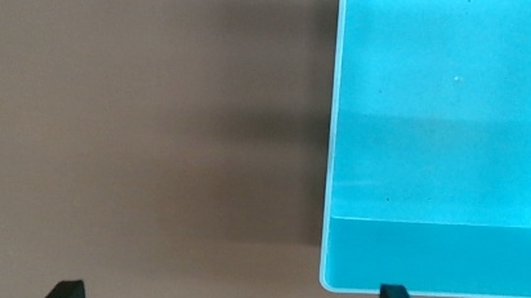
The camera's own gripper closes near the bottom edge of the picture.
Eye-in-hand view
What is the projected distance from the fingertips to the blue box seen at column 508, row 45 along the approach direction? Approximately 0.287 meters
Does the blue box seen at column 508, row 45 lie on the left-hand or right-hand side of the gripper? Right
